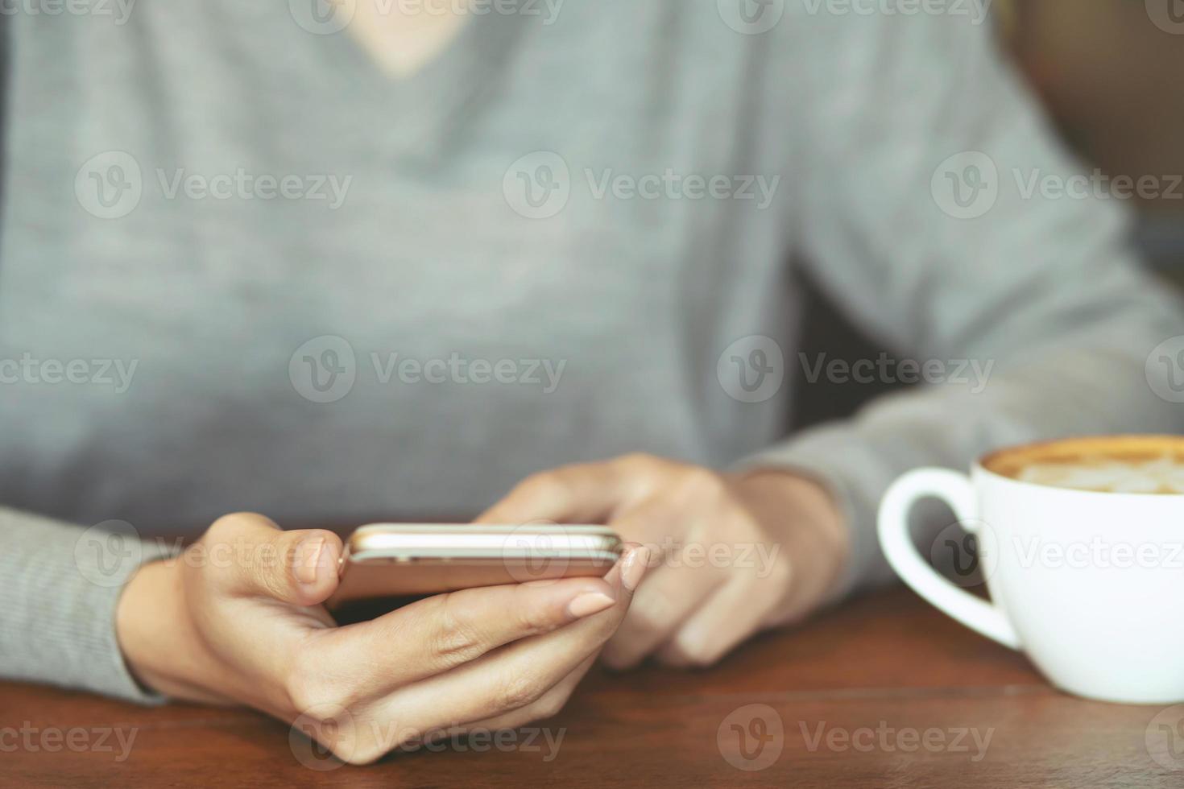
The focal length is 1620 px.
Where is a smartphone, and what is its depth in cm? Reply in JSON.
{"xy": [466, 559], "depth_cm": 41.9}
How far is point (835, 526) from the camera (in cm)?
60.8
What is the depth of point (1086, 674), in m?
0.493
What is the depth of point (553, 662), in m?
0.447
